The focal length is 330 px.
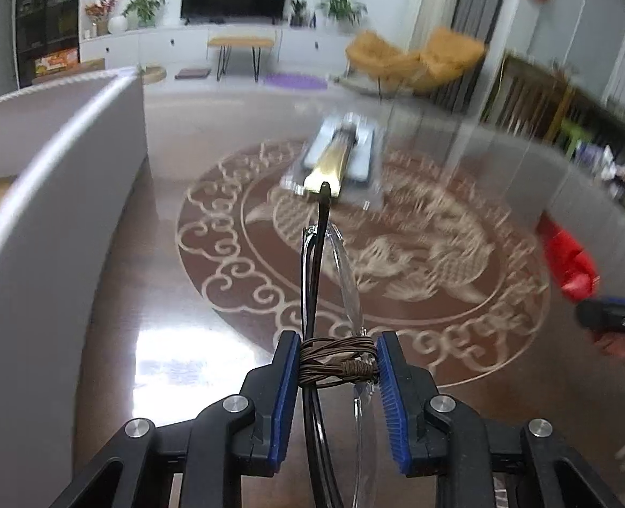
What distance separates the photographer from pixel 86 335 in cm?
17.4

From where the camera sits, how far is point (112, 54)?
2.231 meters

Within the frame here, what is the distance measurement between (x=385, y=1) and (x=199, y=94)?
2.859m

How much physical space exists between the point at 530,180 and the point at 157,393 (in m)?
0.580

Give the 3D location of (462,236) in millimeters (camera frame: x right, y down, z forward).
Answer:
(150, -18, 308)

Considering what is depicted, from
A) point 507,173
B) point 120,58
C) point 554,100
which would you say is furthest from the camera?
point 120,58

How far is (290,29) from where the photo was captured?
7.742 feet

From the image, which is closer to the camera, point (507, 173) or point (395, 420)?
point (395, 420)

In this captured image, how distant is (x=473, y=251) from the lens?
292mm

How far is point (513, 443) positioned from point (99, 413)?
0.193 m

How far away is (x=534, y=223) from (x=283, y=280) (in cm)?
33.6

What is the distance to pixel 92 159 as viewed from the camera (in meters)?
0.186

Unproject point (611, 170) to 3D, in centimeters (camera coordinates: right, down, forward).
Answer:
(91.0, -26.2, 67.4)

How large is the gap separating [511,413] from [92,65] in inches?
131.68

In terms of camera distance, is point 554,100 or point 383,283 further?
point 554,100

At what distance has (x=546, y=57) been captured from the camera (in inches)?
77.44

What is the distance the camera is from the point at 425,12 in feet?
7.392

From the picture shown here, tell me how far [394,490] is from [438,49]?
105.25 inches

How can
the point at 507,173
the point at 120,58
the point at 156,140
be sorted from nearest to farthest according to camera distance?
1. the point at 156,140
2. the point at 507,173
3. the point at 120,58

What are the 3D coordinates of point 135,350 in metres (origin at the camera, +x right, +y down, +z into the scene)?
(-0.109, 0.058, 0.175)

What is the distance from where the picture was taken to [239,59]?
2440 millimetres

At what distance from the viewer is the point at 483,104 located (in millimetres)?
2304

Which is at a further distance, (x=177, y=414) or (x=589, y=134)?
(x=589, y=134)
